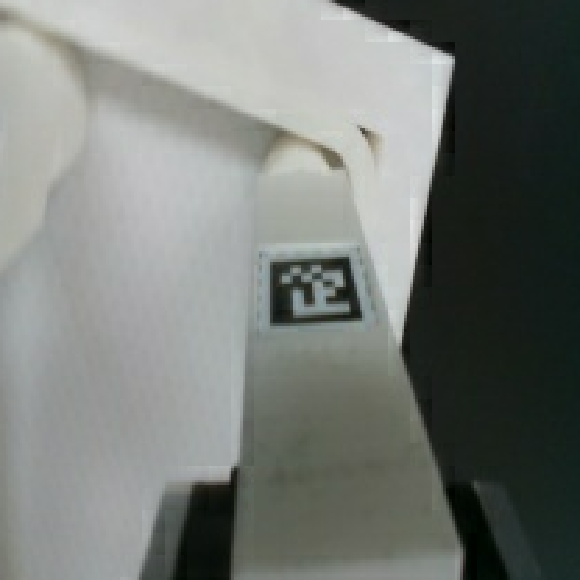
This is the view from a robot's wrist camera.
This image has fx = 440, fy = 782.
**Question:** What depth would a depth sensor at the camera report for the surface at (542, 528)? Roughly is fine. Spell it out.
**Answer:** Twenty-four centimetres.

**Question:** Please compare the surface at (271, 12) and the surface at (433, 428) and say which is nearer to the camera.
**Answer:** The surface at (271, 12).

**Question:** Not the pixel distance, the real one: how far is the surface at (140, 375) from the surface at (433, 428)? Roughly is fine. Spell it out.
**Answer:** Fourteen centimetres.

**Question:** What's the camera's distance to the surface at (140, 375)? Roughly is fine. Spell it out.
**Answer:** Twenty centimetres.

**Question:** How much distance separates the camera from the surface at (15, 274)? Roughly is fine. Spell it out.
**Answer:** Nineteen centimetres.

**Question:** 39 centimetres — is the surface at (414, 260) closer than that to the camera?
**Answer:** Yep.

